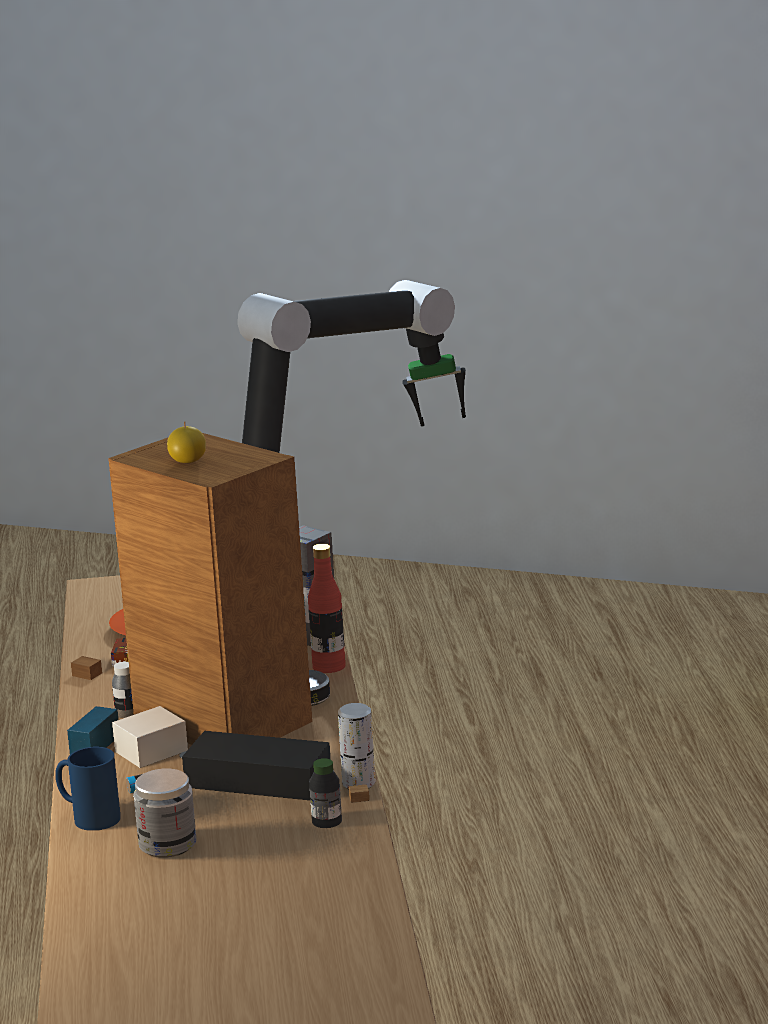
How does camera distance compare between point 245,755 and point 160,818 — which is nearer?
point 160,818

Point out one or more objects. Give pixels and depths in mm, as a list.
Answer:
- block (93, 729): 3632 mm
- jar (164, 813): 3282 mm

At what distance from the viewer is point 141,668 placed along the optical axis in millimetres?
3711

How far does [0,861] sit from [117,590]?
1.096 metres

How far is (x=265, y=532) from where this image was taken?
140.03 inches

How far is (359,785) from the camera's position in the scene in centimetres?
346.5

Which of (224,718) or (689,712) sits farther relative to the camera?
(689,712)

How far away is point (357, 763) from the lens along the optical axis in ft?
11.367

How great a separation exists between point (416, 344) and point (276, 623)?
90.2cm

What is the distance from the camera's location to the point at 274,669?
3639 mm

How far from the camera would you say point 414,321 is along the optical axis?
4265 mm

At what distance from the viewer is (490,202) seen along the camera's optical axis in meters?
6.313

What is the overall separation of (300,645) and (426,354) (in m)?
0.885

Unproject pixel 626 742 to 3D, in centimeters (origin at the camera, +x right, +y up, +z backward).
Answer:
(61.6, -58.5, -555.4)

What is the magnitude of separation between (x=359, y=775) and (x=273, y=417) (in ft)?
2.878

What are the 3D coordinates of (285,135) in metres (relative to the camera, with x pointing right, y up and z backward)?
(-0.291, 1.114, -6.470)

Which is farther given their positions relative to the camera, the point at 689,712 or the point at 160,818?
the point at 689,712

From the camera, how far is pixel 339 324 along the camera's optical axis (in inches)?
163.22
